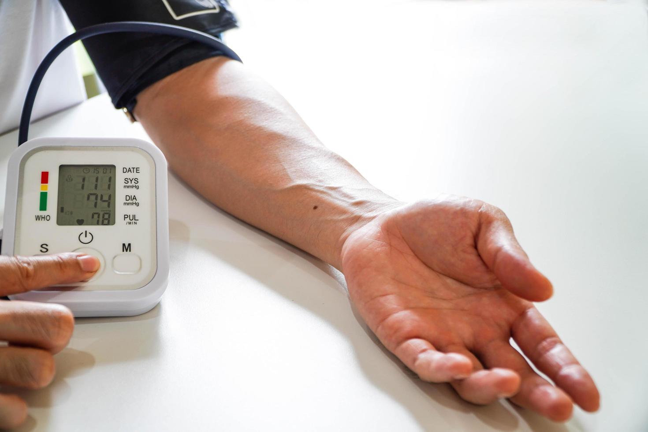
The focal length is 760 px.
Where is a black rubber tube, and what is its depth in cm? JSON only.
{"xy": [103, 30], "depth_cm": 57.7}
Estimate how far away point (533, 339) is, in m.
0.454
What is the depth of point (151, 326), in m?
0.489
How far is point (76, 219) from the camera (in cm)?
50.8
